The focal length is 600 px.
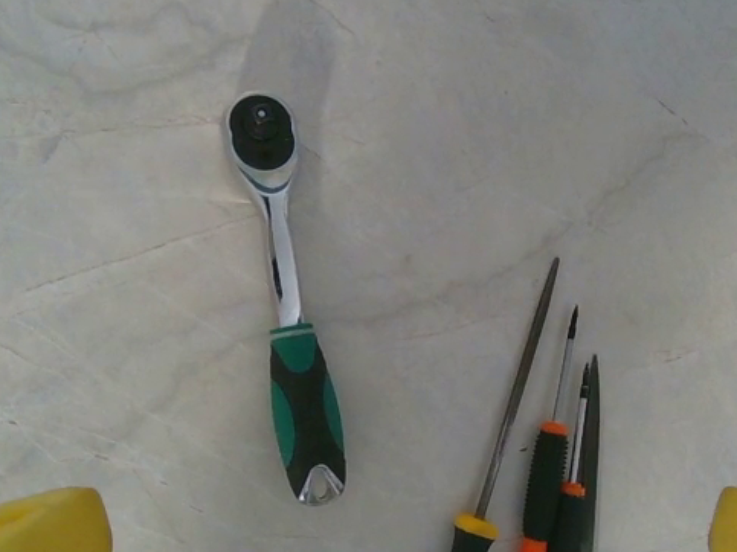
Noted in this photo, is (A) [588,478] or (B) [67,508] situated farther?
(A) [588,478]

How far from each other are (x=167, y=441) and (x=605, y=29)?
0.837 ft

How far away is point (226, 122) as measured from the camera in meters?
0.238

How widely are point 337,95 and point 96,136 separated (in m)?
0.093

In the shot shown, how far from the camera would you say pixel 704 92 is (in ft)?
0.898

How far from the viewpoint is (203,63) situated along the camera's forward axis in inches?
9.40

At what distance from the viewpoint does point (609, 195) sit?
0.856ft

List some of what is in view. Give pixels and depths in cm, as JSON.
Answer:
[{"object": "green-handled ratchet", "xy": [292, 339], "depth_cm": 22.0}]

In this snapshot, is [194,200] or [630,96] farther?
[630,96]

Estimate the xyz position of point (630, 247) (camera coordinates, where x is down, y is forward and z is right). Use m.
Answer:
(-0.013, 0.260, 0.117)

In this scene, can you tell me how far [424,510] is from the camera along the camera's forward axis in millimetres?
236

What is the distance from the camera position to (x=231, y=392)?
0.229m

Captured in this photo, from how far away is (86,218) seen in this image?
0.227 metres

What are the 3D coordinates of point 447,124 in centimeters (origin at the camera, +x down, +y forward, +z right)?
(-6.4, 25.2, 3.4)

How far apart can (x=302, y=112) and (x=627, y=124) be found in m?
0.145

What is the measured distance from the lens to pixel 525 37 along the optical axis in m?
0.261

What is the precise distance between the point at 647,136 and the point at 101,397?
0.253 meters

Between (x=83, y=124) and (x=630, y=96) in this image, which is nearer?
(x=83, y=124)
